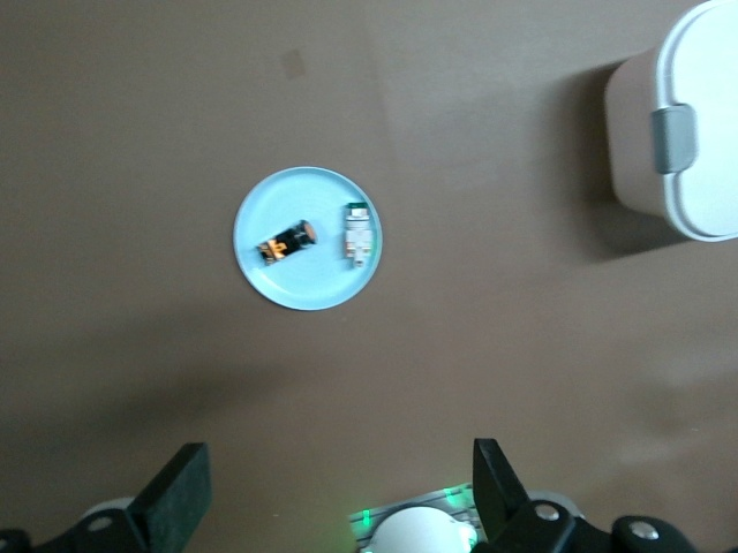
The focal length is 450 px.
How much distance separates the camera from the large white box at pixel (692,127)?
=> The large white box at pixel (692,127) sits about 445 millimeters away.
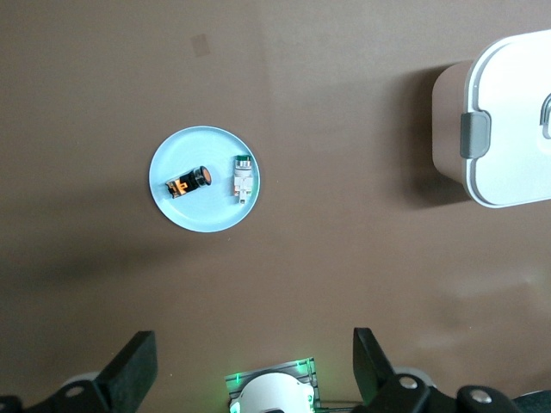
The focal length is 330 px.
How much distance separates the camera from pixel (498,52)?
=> Pixel (498,52) sits about 432 millimeters away.
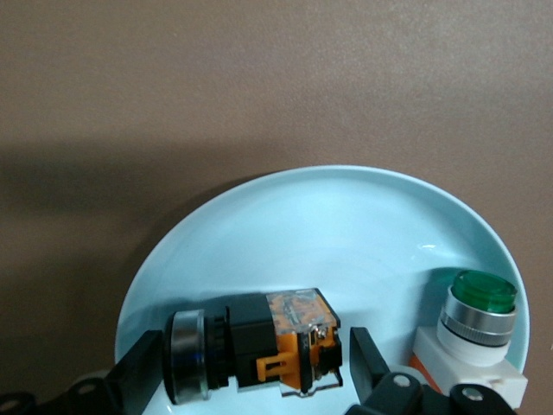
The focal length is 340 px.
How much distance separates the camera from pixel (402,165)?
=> Pixel (402,165) sits about 143 millimeters away.
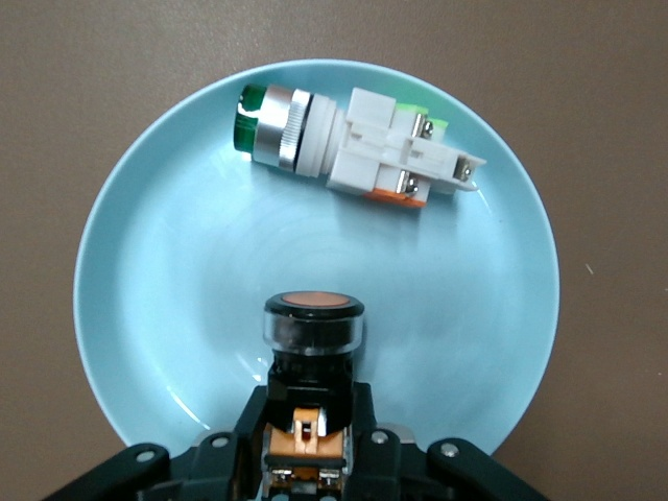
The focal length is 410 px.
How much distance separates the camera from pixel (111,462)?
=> Pixel (111,462) sits about 106 millimeters away.
